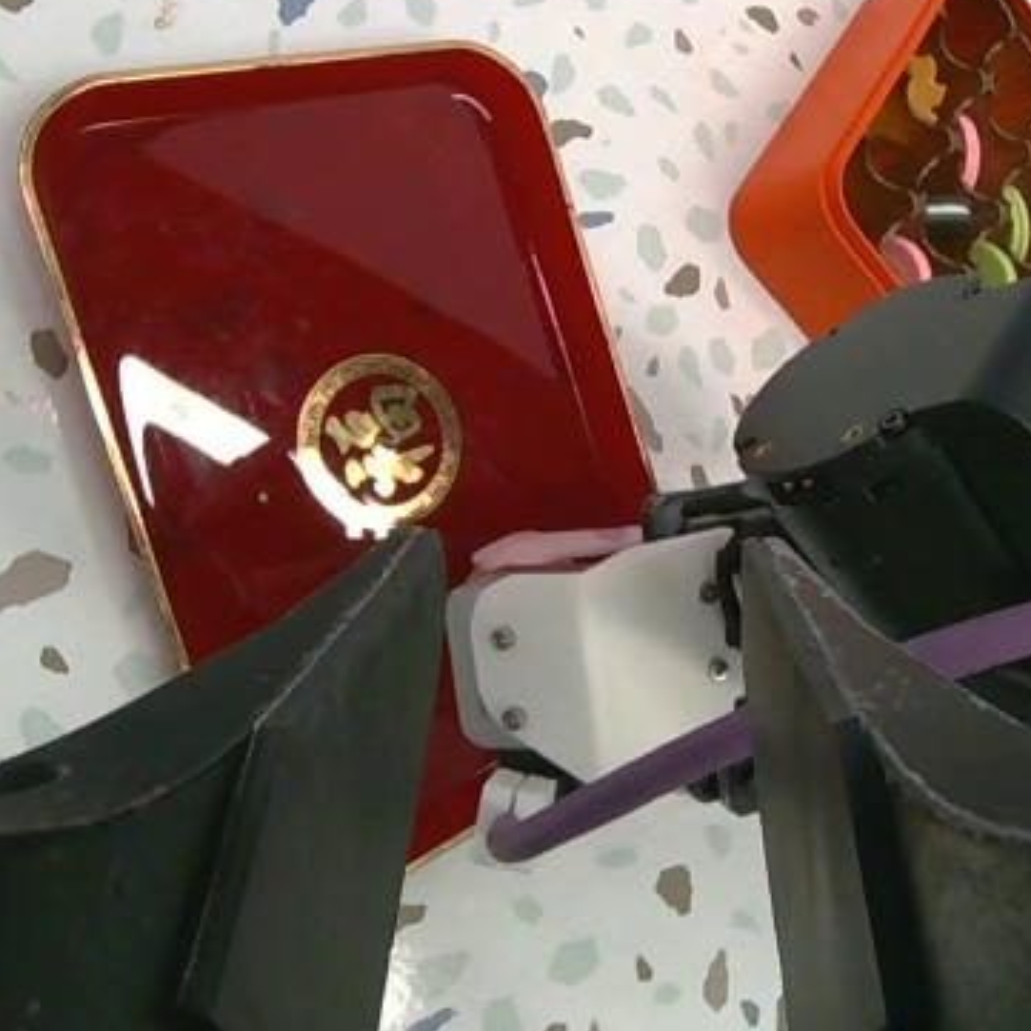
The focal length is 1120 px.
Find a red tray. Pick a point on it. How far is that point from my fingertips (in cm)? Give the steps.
Where the fingertips would meet: at (590, 561), depth ~ 14.8 cm
Red tray: at (321, 269), depth ~ 34.8 cm
Forward = object depth - fingertip depth = 34.8 - 14.8 = 20.0 cm
Right of the fingertips ~ -9.5 cm
Down from the fingertips ~ -5.8 cm
Total distance = sqrt(forward**2 + right**2 + down**2) = sqrt(20.0**2 + (-9.5)**2 + (-5.8)**2) = 22.9 cm
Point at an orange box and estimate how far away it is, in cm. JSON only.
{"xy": [815, 209], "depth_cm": 42.1}
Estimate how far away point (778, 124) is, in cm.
48.6
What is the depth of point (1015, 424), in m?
0.171
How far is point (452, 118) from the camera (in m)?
0.384
